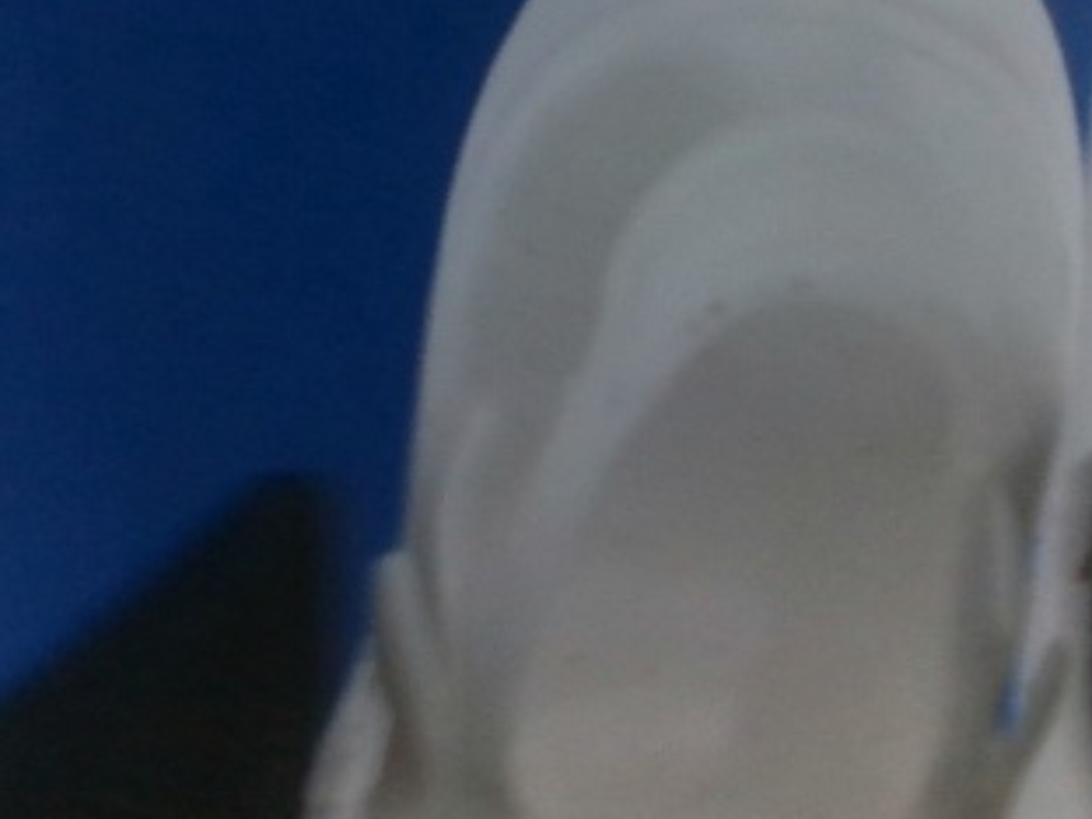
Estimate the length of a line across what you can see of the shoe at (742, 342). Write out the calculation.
Real size: about 4.9 cm
Opposite edges: (429, 328), (1069, 357)
Size in the image = sqrt((1069 - 429)^2 + (357 - 328)^2) = 641 px
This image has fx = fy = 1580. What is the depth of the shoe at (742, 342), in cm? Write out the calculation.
Depth = focal length * real size / size in the image = 1580 * 4.9 / 641 = 12.1 cm
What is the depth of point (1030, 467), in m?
0.121
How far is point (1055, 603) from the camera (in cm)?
13.1
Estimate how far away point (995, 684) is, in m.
0.124
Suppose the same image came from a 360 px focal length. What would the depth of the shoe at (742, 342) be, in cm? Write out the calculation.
Depth = focal length * real size / size in the image = 360 * 4.9 / 641 = 2.8 cm
